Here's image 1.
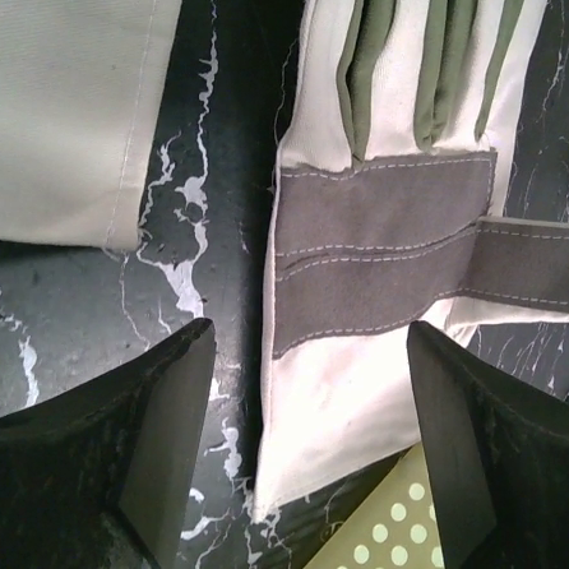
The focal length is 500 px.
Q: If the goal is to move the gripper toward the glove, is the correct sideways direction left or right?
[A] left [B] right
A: B
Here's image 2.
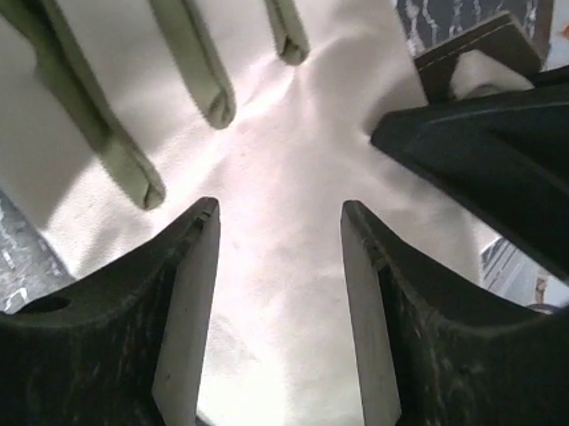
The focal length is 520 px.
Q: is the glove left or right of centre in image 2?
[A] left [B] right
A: A
